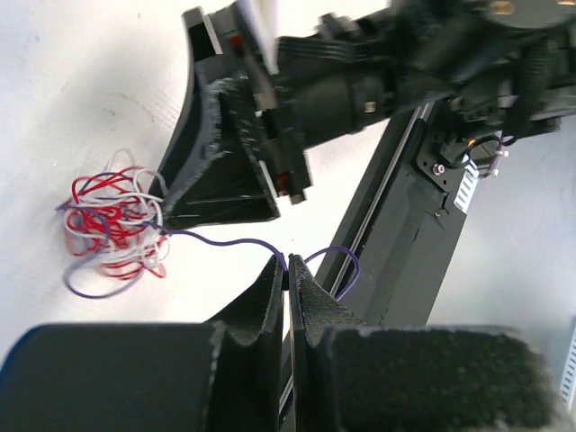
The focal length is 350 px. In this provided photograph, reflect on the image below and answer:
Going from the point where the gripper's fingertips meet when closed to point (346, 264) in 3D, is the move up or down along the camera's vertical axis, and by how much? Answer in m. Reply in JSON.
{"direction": "down", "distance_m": 0.029}

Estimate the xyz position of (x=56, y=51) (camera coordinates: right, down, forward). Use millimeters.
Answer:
(-175, -127, 261)

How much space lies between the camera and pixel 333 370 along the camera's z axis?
31mm

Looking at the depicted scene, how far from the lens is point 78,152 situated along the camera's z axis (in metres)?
0.266

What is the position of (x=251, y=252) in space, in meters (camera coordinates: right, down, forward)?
(-0.036, 0.029, 0.330)

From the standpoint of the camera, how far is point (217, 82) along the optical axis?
5.67 inches

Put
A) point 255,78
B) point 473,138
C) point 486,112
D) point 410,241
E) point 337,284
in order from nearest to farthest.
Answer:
point 255,78 < point 486,112 < point 337,284 < point 410,241 < point 473,138

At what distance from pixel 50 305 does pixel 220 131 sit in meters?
0.200

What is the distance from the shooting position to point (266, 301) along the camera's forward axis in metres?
0.093

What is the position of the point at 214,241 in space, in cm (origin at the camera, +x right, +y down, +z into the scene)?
(-6.7, 1.8, 31.3)

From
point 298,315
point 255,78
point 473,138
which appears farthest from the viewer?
point 473,138

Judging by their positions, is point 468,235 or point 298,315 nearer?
point 298,315

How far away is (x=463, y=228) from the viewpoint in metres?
0.464

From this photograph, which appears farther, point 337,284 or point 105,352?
point 337,284

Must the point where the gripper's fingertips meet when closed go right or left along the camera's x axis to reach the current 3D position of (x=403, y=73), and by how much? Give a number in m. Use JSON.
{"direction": "right", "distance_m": 0.059}

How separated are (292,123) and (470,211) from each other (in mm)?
391

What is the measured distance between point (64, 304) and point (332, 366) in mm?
290

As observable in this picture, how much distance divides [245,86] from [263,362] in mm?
125

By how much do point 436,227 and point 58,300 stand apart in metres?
0.398

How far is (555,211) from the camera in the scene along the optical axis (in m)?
0.572

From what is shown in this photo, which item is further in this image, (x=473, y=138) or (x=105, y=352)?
(x=473, y=138)

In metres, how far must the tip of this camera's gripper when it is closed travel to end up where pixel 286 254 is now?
0.198

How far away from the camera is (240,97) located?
149 millimetres

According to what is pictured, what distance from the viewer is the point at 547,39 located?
169mm

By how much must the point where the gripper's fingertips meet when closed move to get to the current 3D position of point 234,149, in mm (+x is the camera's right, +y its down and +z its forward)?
(-26, -53, 27)

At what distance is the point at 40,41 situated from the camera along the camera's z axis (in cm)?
25.6

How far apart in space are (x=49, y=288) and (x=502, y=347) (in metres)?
0.300
